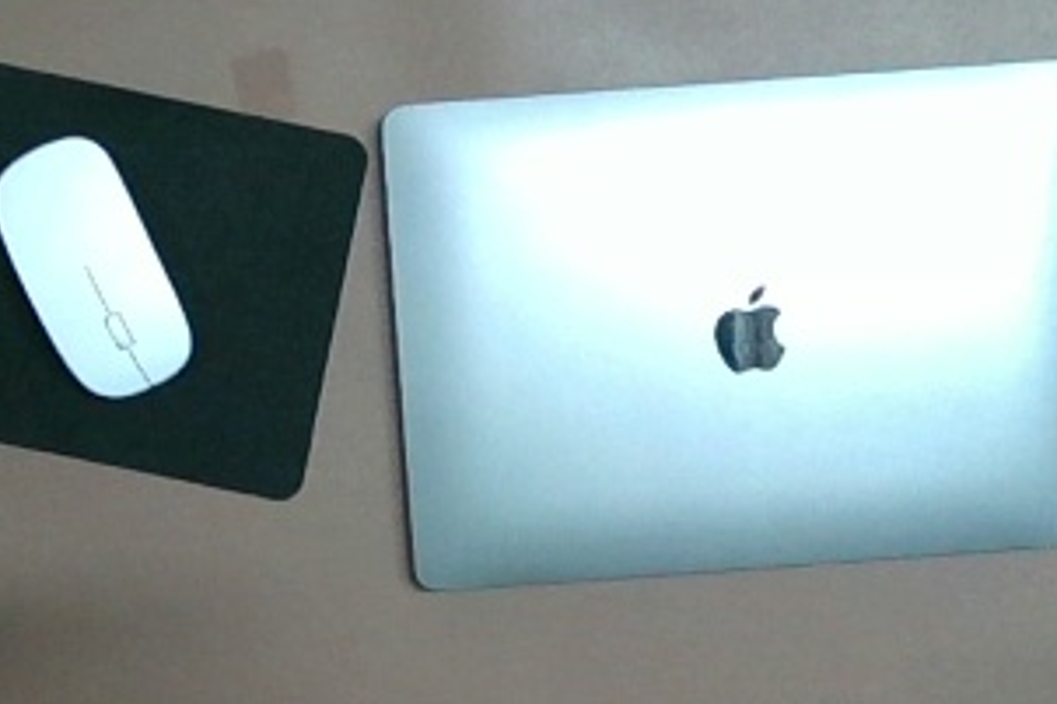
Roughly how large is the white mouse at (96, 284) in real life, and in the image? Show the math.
Actual size ≈ 11.0 cm
Opposite edges: (32, 150), (146, 387)
Size in pixels = √((146 - 32)² + (387 - 150)²) = 263 px
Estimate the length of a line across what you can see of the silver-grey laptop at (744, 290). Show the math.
Actual size ≈ 20.7 cm
Opposite edges: (730, 86), (764, 565)
Size in pixels = √((764 - 730)² + (565 - 86)²) = 480 px
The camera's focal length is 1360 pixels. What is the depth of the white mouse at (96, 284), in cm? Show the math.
Distance = focal length × actual size / size in pixels = 1360 × 11.0 / 263 = 56.9 cm
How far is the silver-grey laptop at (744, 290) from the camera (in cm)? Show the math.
Distance = focal length × actual size / size in pixels = 1360 × 20.7 / 480 = 58.6 cm
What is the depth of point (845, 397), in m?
0.590
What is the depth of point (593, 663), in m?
0.609
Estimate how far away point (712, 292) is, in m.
0.585
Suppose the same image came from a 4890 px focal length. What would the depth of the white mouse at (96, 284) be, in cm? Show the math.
Distance = focal length × actual size / size in pixels = 4890 × 11.0 / 263 = 204.5 cm
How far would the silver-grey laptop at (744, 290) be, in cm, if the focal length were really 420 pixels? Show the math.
Distance = focal length × actual size / size in pixels = 420 × 20.7 / 480 = 18.1 cm
